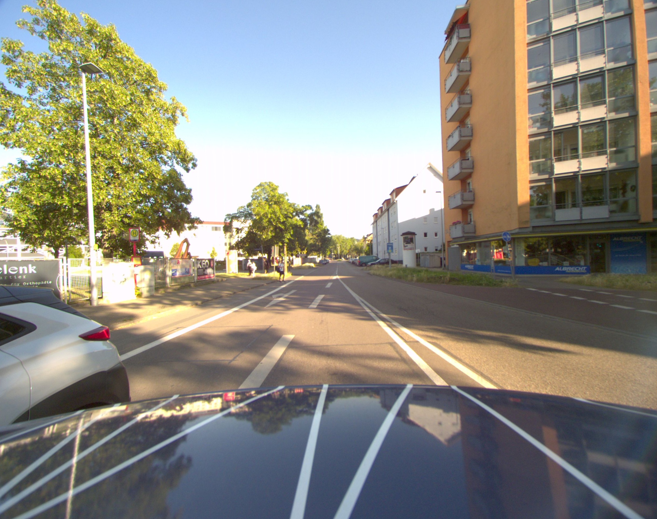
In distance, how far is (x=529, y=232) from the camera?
1522cm

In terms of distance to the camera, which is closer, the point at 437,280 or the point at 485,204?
the point at 437,280

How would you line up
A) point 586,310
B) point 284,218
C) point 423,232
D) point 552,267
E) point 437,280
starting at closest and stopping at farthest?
point 586,310, point 437,280, point 552,267, point 284,218, point 423,232

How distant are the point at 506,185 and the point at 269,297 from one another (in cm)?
1738

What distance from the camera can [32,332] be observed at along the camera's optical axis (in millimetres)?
1547

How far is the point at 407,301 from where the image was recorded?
976 cm

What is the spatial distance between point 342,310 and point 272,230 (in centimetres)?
2122

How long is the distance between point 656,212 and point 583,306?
35.3 ft

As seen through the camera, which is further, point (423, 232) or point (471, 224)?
point (423, 232)

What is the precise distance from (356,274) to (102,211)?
66.8 feet

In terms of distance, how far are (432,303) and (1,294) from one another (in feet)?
43.8

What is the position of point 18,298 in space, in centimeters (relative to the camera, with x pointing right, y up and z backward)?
(-921, -115, -728)

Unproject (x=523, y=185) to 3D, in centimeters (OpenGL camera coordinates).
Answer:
(1180, 449, -1524)

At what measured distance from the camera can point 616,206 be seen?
47.9 ft

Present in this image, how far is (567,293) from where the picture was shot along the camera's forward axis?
10.6 m

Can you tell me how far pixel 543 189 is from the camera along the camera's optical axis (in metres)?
16.1

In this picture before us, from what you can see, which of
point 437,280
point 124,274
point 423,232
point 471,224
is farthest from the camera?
point 423,232

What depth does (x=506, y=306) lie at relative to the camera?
28.0 feet

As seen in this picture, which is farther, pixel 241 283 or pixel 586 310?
pixel 241 283

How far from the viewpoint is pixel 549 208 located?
52.7 feet

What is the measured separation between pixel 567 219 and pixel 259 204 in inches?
940

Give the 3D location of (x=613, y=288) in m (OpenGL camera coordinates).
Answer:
(12.45, -1.26, -11.05)

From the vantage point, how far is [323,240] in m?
64.8
